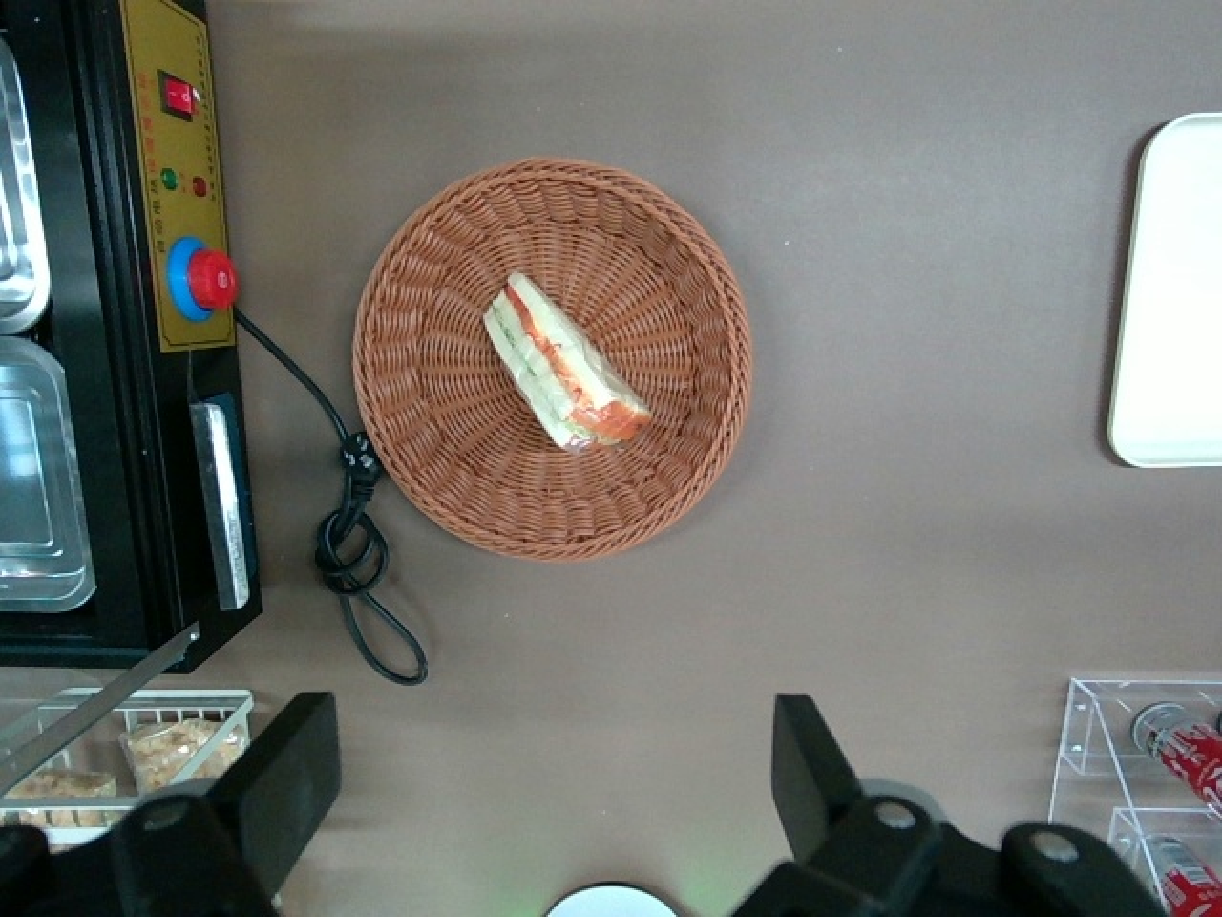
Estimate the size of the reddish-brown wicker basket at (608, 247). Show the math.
Physical span ≈ 28.9 cm
Opposite edges: (551, 159), (551, 558)
Apparent span = 558 − 159 = 399 px
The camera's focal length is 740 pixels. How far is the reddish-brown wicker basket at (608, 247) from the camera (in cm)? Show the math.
Depth = focal length × physical span ÷ apparent span = 740 × 28.9 ÷ 399 = 53.6 cm
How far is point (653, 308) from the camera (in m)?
0.57
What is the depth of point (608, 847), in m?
0.69
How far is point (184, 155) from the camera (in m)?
0.51
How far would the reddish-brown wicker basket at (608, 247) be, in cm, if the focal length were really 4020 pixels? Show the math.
Depth = focal length × physical span ÷ apparent span = 4020 × 28.9 ÷ 399 = 291.2 cm
